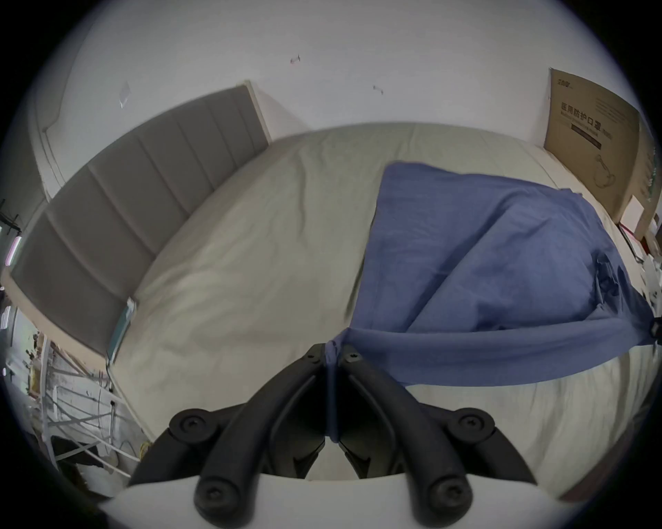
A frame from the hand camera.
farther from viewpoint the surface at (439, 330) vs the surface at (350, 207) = the surface at (350, 207)
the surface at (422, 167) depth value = 35.6 centimeters
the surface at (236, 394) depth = 16.4 centimeters
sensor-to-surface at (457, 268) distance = 17.8 centimeters
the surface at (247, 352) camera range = 19.4 centimeters
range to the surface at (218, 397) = 16.2 centimeters
